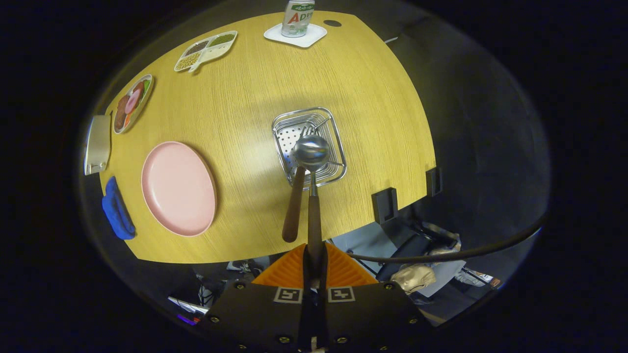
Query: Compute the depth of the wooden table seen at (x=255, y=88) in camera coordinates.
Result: Approximately 24.3cm
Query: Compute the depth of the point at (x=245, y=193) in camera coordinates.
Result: Approximately 27.5cm
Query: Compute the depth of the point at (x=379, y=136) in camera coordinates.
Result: Approximately 31.5cm
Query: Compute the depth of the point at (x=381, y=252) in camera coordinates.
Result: Approximately 137.9cm
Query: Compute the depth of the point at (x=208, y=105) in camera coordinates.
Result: Approximately 22.7cm
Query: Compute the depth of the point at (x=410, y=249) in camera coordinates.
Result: Approximately 85.5cm
